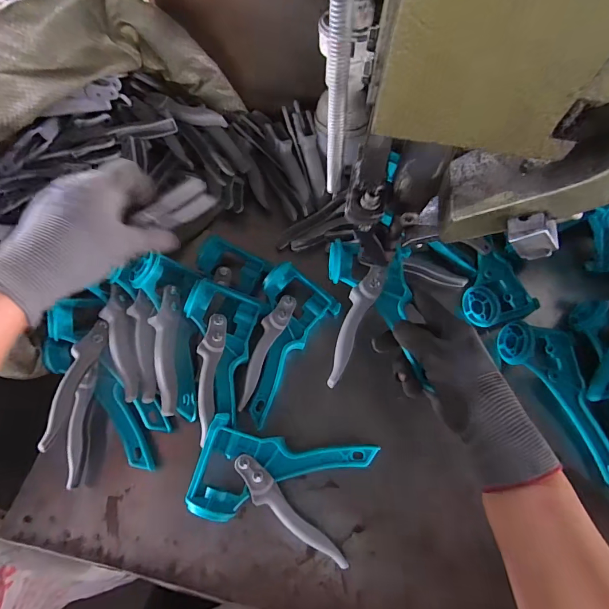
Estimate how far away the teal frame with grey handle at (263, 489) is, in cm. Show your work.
Endpoints: (212, 419), (372, 463)
Physical size ~ 15.4 cm
Size in the image = sqrt((372 - 212)**2 + (463 - 419)**2) = 166 px
Focal length ~ 370 px
Depth = focal length * physical size / size in the image = 370 * 15.4 / 166 = 34.3 cm
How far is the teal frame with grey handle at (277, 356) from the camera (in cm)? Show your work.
Endpoints: (333, 296), (251, 418)
Physical size ~ 15.5 cm
Size in the image = sqrt((333 - 251)**2 + (418 - 296)**2) = 147 px
Depth = focal length * physical size / size in the image = 370 * 15.5 / 147 = 39.0 cm
